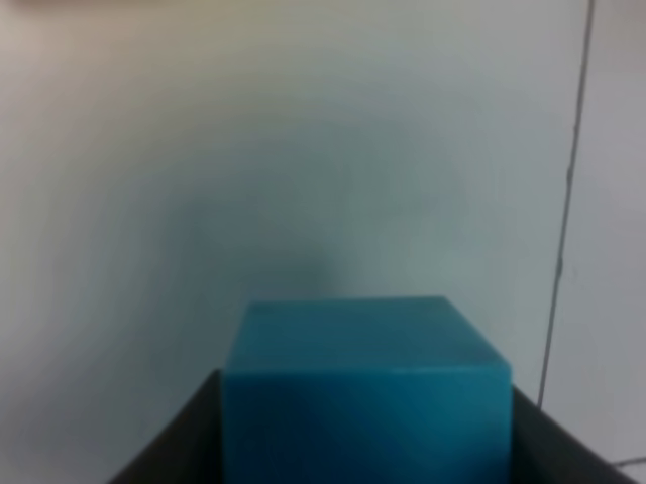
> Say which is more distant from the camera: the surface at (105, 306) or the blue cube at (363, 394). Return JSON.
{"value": "surface at (105, 306)"}
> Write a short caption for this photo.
Close view from a robot gripper
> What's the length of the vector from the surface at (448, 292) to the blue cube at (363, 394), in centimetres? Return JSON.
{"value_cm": 14.1}
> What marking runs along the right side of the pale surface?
A thin dark line
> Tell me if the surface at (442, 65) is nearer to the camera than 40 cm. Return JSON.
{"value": true}
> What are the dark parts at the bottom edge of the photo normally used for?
They look like gripper fingers, which are used to grasp and hold objects.
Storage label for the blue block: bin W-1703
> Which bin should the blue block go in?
The blue block should go in bin W-1703.
